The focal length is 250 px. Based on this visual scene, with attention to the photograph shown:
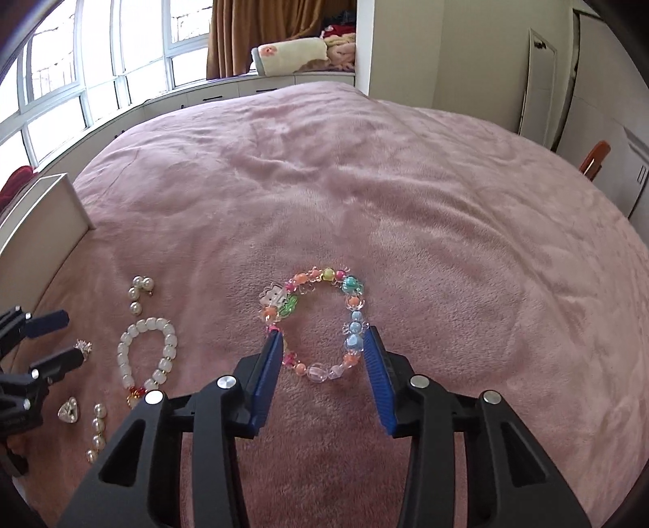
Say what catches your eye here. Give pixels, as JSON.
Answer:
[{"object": "colourful bead bracelet", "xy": [316, 321]}]

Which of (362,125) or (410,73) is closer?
(362,125)

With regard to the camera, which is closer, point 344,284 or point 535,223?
point 344,284

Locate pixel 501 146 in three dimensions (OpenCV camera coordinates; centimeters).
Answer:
(48.5, -33.9, 49.3)

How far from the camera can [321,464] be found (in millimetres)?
98

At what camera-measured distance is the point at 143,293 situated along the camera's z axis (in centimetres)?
18.0

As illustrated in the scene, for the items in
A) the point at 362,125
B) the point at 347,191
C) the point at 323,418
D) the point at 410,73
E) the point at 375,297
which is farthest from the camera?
the point at 410,73

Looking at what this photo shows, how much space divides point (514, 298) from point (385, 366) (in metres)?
0.111

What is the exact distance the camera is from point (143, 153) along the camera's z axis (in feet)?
1.218

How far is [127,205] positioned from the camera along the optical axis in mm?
261

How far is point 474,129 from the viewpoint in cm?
56.2

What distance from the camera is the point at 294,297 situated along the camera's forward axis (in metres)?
0.168

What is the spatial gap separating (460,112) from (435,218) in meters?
1.591

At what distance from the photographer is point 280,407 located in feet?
0.396

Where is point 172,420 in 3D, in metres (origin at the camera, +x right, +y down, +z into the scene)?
(-0.048, 0.047, 0.057)

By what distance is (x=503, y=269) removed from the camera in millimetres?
141

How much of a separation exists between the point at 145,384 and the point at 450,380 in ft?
0.646

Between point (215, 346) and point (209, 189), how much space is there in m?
0.203
